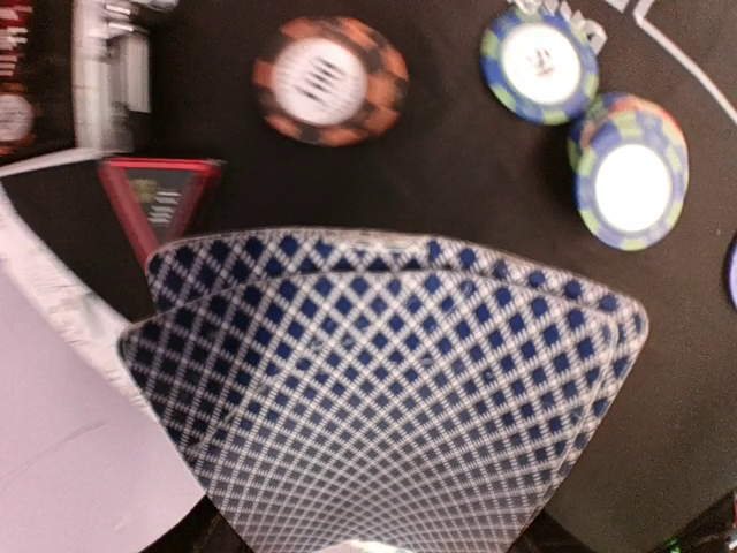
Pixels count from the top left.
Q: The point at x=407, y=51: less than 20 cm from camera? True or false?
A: True.
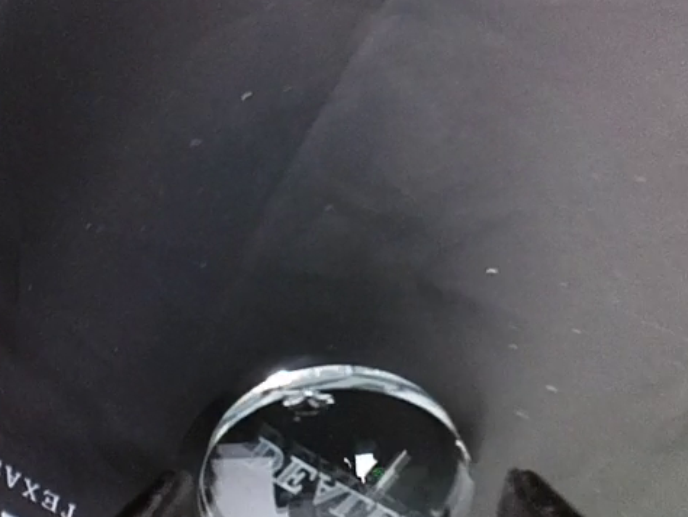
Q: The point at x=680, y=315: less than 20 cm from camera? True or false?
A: True.
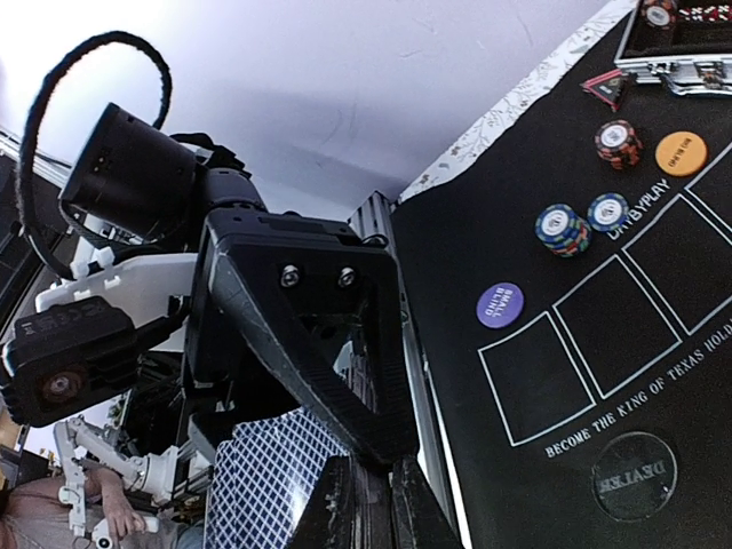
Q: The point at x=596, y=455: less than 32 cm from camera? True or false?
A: True.
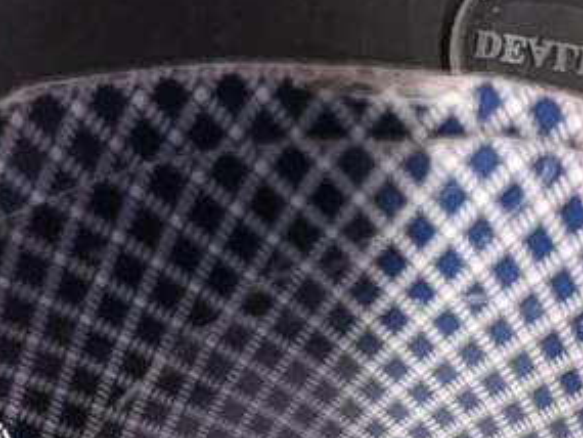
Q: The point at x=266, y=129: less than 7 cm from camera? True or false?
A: True.
